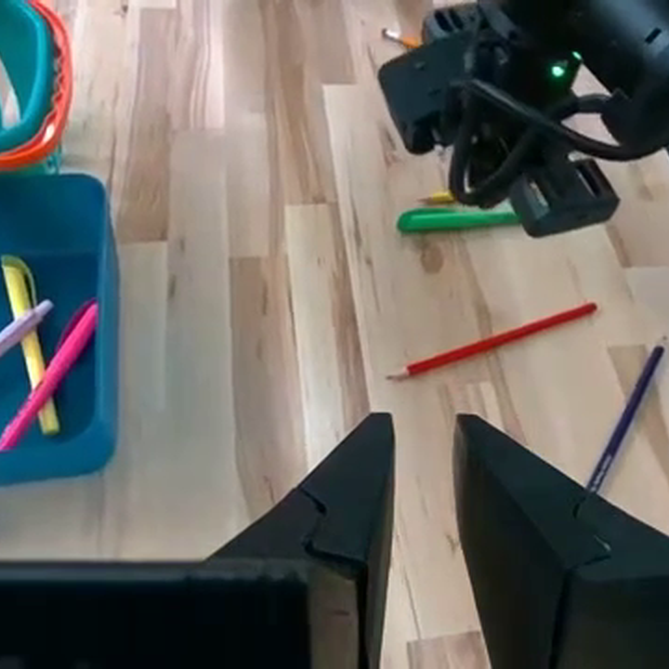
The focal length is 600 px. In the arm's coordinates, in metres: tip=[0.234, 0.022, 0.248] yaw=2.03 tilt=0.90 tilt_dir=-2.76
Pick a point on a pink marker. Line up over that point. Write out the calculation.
Pink marker: pixel (78, 337)
Where the gripper would land: (352, 622)
Error right in the image ≈ -0.184 m
Error up in the image ≈ 0.165 m
Image right, in the arm's axes = (cos(yaw), sin(yaw)) = (cos(2.03), sin(2.03)) = (-0.443, 0.896)
Image up, in the arm's axes = (-sin(yaw), cos(yaw)) = (-0.896, -0.443)
Move = error right × image right + error up × image up = -0.184 × (-0.443, 0.896) + 0.165 × (-0.896, -0.443) = (-0.066, -0.238) m
Goal = tip + move = (0.234, 0.022) + (-0.066, -0.238) = (0.168, -0.216) m
Distance to move = √((-0.066)² + (-0.238)²) = 0.247 m
Lined up before moving (within 0.02 m)? 0.247 ≥ 0.02, so no
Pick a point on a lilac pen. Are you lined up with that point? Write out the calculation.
Lilac pen: pixel (8, 337)
Where the gripper would land: (352, 622)
Error right in the image ≈ -0.222 m
Error up in the image ≈ 0.156 m
Image right, in the arm's axes = (cos(yaw), sin(yaw)) = (cos(2.03), sin(2.03)) = (-0.443, 0.896)
Image up, in the arm's axes = (-sin(yaw), cos(yaw)) = (-0.896, -0.443)
Move = error right × image right + error up × image up = -0.222 × (-0.443, 0.896) + 0.156 × (-0.896, -0.443) = (-0.041, -0.268) m
Goal = tip + move = (0.234, 0.022) + (-0.041, -0.268) = (0.193, -0.246) m
Distance to move = √((-0.041)² + (-0.268)²) = 0.271 m
Lined up (within 0.02 m)? 0.271 ≥ 0.02, so no
